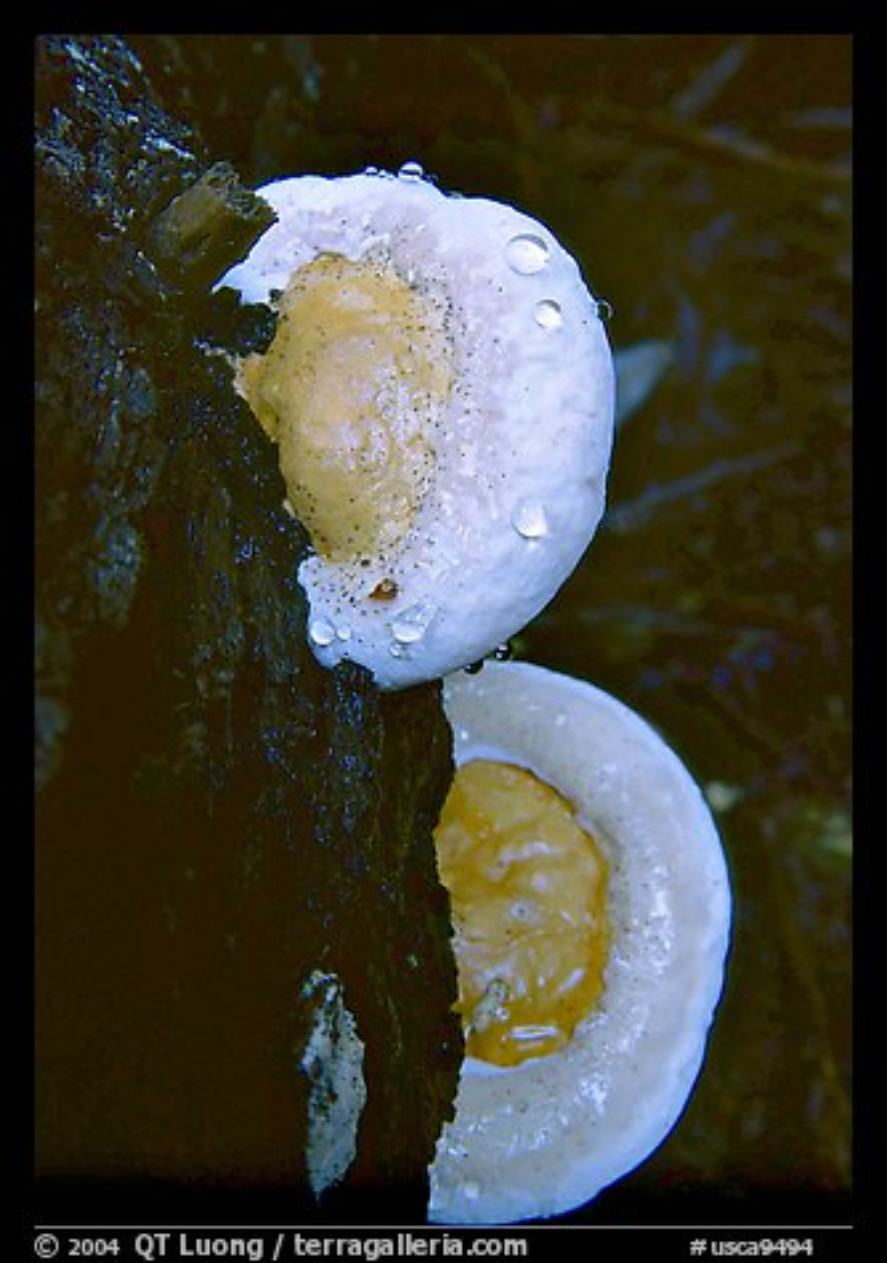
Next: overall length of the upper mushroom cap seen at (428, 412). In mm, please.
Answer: 49 mm
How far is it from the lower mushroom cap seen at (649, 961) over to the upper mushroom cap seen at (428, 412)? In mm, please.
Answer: 85 mm
